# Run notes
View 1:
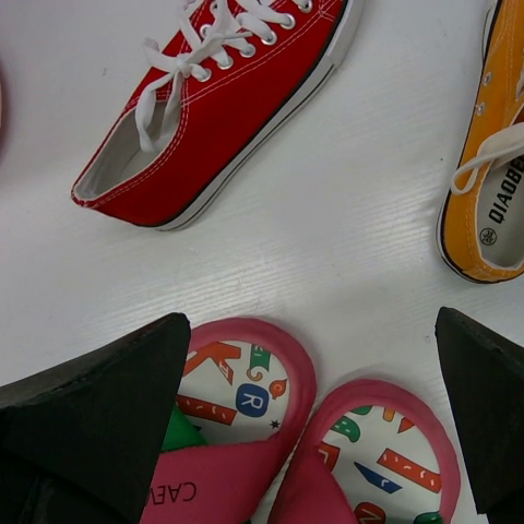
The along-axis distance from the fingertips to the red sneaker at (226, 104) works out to 16.1 cm.
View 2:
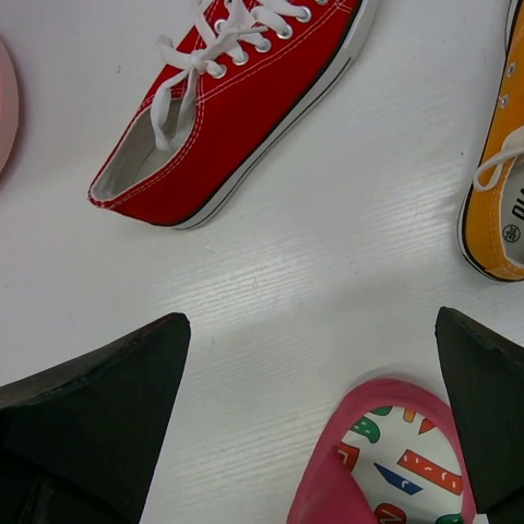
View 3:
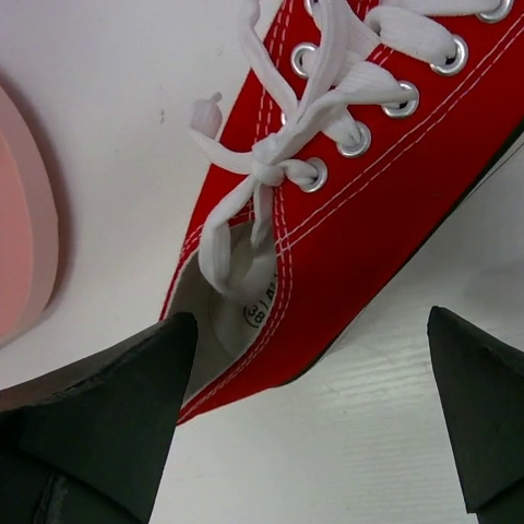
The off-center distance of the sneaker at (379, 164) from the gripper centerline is 2.0 cm to the right.
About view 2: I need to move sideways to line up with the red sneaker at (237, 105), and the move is 4.7 cm to the left.
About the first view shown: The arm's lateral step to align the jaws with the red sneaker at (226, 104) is 5.5 cm to the left.
